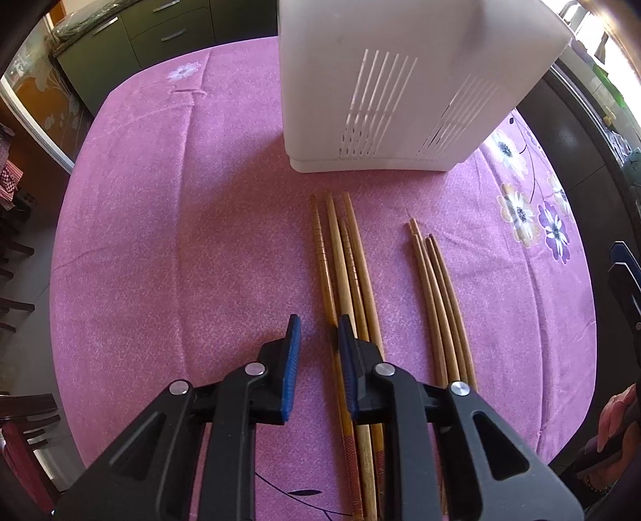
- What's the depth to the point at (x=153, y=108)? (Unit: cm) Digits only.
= 16.9
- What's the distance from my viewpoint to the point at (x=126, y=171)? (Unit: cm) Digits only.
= 14.8
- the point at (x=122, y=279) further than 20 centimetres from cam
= no
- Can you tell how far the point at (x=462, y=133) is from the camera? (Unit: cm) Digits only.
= 11.9
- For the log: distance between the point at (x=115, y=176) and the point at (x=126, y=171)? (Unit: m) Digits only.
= 0.013
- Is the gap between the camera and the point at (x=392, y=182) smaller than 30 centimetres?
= yes
